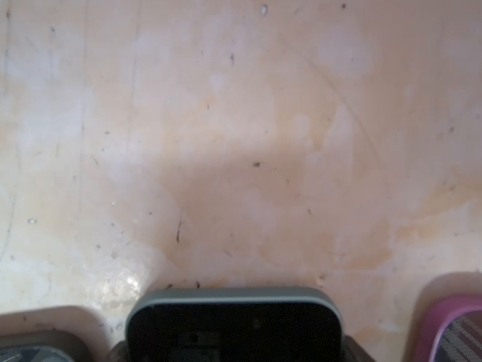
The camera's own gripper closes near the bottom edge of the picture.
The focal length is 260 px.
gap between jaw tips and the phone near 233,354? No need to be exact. 0.01 metres
